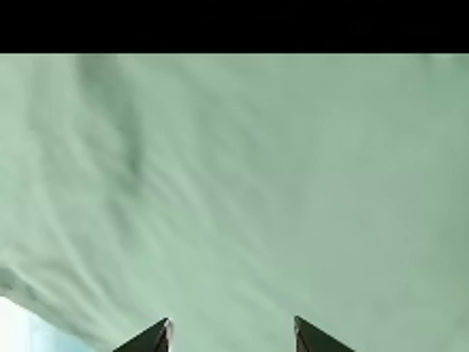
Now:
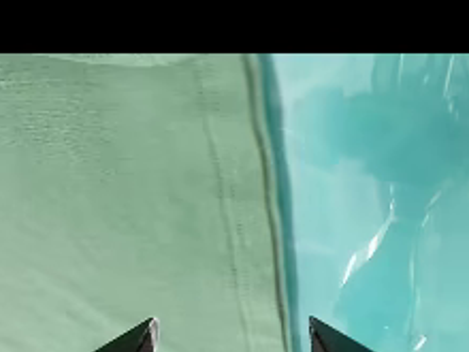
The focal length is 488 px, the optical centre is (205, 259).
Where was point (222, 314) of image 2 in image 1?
out of view
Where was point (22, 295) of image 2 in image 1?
[177, 270]
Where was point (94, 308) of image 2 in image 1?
[244, 310]
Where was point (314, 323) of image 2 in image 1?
on the gripper
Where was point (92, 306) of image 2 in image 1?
[243, 307]
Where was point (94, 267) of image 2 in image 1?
[267, 277]
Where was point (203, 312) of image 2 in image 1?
out of view
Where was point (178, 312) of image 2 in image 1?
hidden
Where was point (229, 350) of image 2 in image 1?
out of view
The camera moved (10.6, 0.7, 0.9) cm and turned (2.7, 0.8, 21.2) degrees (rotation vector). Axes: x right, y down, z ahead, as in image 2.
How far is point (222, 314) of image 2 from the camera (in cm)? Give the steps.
Same point in image 1: out of view, so can't triangulate
Estimated depth: about 28.8 cm
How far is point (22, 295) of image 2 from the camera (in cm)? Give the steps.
Same point in image 1: (177, 270)
Lens distortion: small
With the camera's turn undone = (177, 270) rotated by (-2.7, -0.8, -21.2) degrees = (180, 303)
Disparity in x = 180 - 22 = 158 px
Pixels from centre = 180 - 205 = -25 px
Depth = (focal length * move right - pixels from centre * move ahead) / disparity = (488 * 10.6 - (-25) * 0.9) / 158 = (5172.8 - (-22.5)) / 158 = 5195.3 / 158 = 32.9 cm
